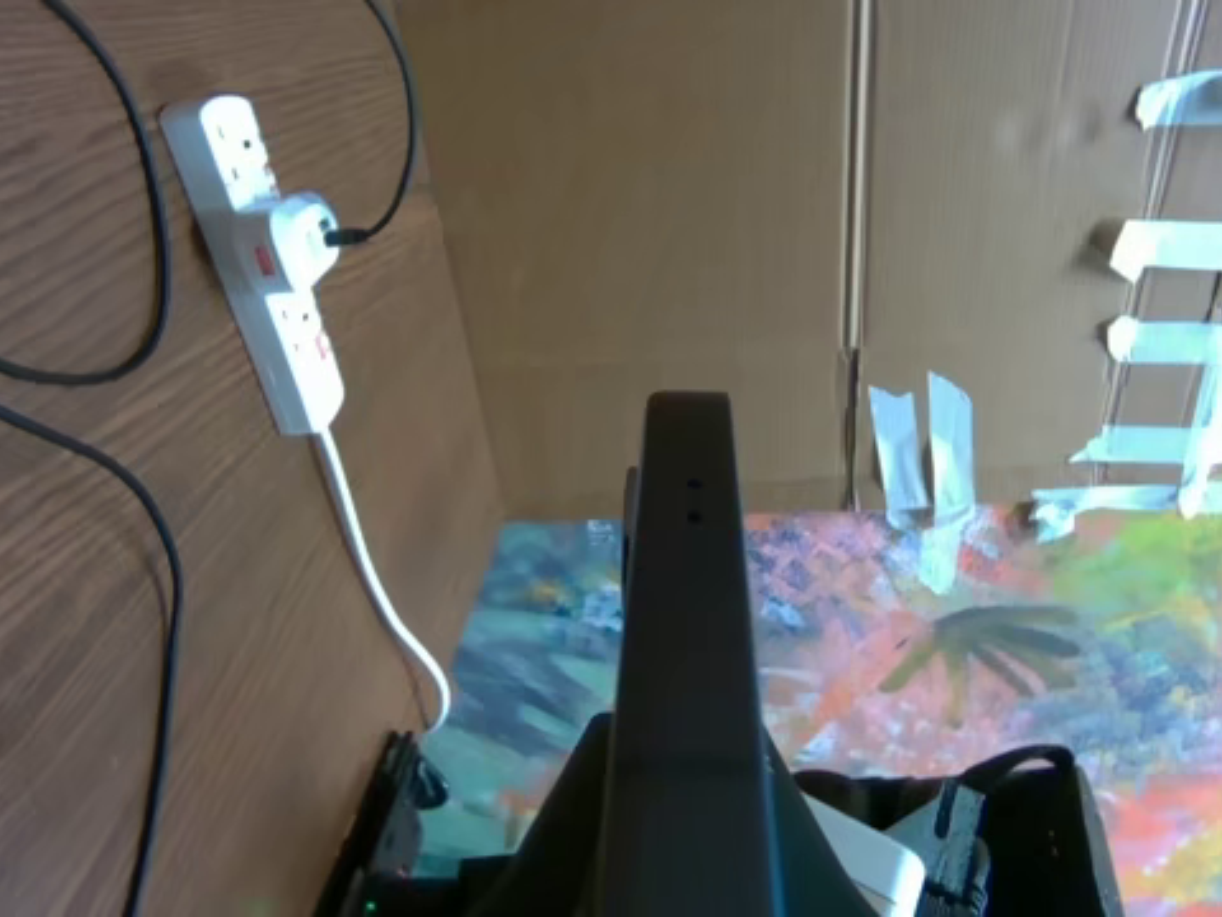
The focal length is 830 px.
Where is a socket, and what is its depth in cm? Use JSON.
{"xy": [215, 141], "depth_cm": 45.1}
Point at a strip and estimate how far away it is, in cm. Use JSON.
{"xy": [1159, 243], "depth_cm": 87.8}
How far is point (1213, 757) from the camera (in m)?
1.29
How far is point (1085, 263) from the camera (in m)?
0.90
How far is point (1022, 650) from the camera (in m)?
1.19
